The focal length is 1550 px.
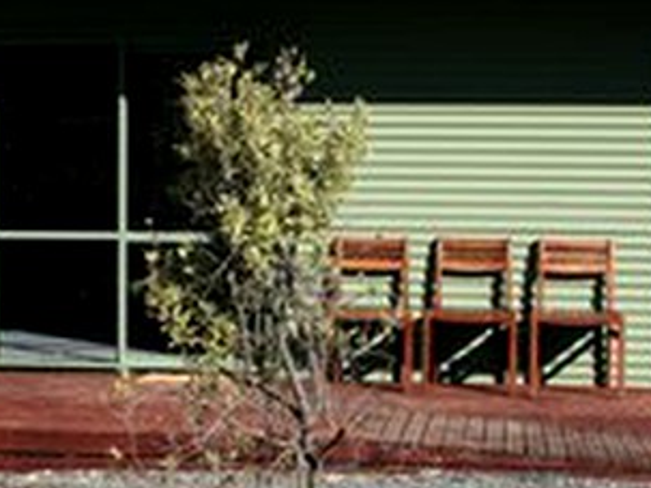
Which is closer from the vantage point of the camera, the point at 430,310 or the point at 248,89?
the point at 248,89

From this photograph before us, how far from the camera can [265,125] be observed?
16.0 ft

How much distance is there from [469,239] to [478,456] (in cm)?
213

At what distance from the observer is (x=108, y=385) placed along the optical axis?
875 cm

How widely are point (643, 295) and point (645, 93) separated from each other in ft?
3.82

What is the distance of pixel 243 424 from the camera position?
633cm

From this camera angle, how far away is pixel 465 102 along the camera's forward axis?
9152 millimetres

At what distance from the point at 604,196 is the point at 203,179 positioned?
14.9 ft

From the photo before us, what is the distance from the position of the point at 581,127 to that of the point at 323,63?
5.05 feet

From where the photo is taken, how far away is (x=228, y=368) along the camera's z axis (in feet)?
17.0

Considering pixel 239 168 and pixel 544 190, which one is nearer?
pixel 239 168

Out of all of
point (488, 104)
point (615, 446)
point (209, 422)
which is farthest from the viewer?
point (488, 104)

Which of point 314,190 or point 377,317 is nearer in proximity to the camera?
point 314,190

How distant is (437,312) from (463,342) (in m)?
0.48

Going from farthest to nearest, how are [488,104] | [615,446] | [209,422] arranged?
[488,104] > [615,446] > [209,422]

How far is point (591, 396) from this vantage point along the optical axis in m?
8.75

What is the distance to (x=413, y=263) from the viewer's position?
920 centimetres

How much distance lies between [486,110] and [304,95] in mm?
1080

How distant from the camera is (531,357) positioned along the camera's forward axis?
8.75 meters

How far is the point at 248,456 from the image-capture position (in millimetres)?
6517

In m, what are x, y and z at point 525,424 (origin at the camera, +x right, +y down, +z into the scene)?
(1.01, 0.92, 8.00)

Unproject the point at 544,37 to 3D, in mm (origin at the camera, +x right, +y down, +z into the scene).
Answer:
(1260, -1191, 9085)

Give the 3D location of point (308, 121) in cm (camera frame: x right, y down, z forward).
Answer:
(-6, -39, 502)
